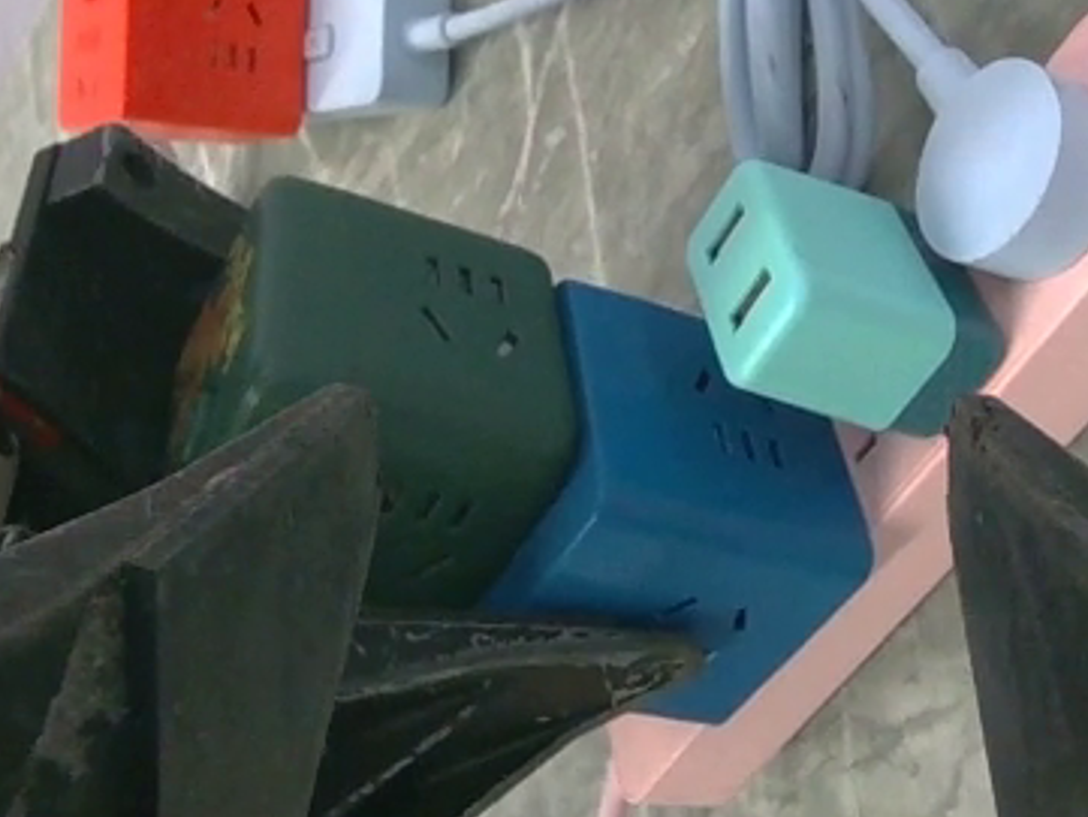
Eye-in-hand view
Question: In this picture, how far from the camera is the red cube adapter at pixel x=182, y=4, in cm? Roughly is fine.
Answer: about 42 cm

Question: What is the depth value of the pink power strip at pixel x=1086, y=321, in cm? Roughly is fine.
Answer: about 22 cm

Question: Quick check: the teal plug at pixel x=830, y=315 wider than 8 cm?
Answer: nope

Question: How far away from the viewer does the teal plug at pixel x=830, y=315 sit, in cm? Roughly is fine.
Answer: about 21 cm

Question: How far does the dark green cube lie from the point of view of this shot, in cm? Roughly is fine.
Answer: about 22 cm

